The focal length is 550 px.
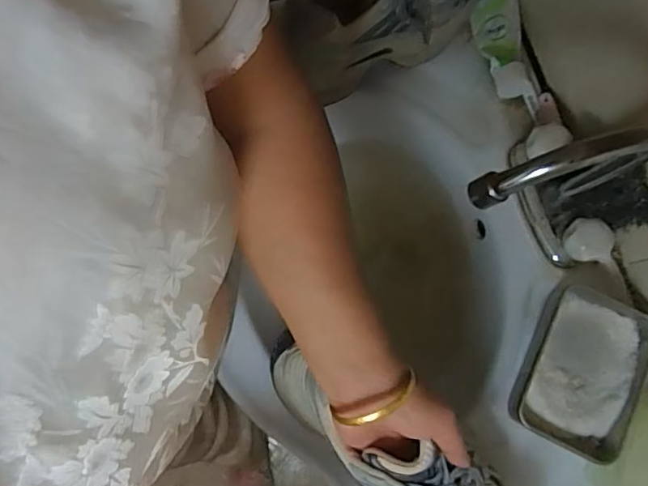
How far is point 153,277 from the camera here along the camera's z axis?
19.8 cm

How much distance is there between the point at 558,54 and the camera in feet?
1.851

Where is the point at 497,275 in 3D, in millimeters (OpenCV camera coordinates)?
(182, 34, 585)

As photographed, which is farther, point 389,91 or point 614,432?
point 389,91

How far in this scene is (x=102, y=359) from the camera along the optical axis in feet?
0.648

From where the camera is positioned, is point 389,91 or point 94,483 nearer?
point 94,483

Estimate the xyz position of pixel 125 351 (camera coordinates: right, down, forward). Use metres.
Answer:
(-0.075, 0.041, 0.204)

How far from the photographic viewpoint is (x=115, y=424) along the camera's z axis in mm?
218

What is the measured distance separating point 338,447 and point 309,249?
0.171 meters

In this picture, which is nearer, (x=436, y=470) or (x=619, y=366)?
(x=436, y=470)

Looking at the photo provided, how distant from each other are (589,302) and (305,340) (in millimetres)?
331

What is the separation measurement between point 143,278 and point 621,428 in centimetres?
48.8

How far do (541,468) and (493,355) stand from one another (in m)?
0.109

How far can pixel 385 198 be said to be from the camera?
0.632 m

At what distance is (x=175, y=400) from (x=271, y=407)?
0.262 meters

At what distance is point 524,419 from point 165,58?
18.39 inches

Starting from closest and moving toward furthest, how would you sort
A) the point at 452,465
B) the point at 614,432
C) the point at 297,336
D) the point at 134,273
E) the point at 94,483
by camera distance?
the point at 134,273 → the point at 94,483 → the point at 297,336 → the point at 452,465 → the point at 614,432

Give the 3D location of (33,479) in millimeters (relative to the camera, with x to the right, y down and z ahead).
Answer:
(-101, 82, 186)

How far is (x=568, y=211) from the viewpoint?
535 mm

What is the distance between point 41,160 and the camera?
0.490 feet

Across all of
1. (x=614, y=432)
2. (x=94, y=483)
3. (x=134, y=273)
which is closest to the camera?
(x=134, y=273)

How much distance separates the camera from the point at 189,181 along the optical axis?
0.202 metres

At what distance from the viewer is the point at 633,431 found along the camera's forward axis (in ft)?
1.656
